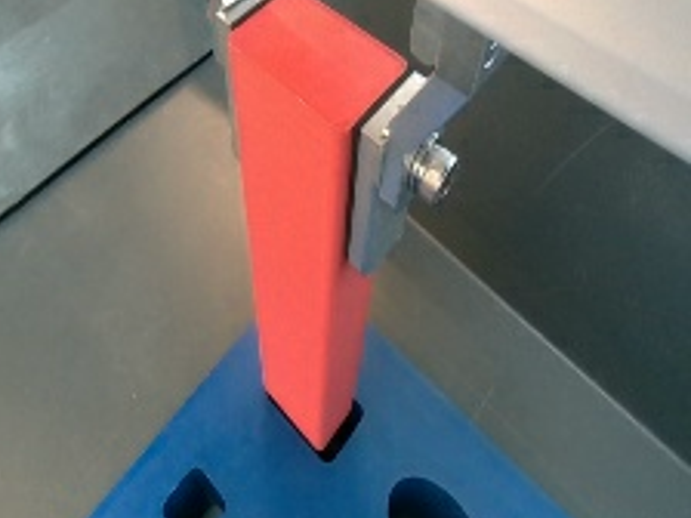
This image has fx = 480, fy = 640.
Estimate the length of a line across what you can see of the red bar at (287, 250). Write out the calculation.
Actual size ≈ 14.2 cm
Edge pixels: (266, 390), (324, 6)
Size in pixels = √((324 − 266)² + (390 − 6)²) = 388 px
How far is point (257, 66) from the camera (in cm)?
11.5
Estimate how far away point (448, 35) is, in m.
0.10
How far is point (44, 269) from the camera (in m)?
0.34
